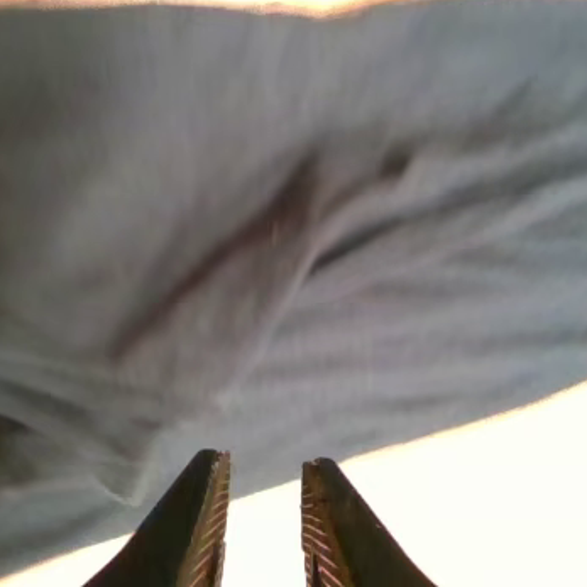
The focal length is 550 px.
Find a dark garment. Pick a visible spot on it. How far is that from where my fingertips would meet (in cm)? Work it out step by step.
Where the fingertips would meet: at (263, 478), depth ≈ 9.5 cm
Dark garment: at (134, 234), depth ≈ 16.2 cm
Ahead = object depth − fingertip depth = 16.2 − 9.5 = 6.7 cm
Right of the fingertips ≈ -3.9 cm
Down from the fingertips ≈ -4.8 cm
Distance = √(ahead² + right² + down²) = √(6.7² + (-3.9)² + (-4.8)²) = 9.1 cm
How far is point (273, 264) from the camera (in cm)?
18.2
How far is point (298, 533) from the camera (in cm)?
22.5
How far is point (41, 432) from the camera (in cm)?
17.1
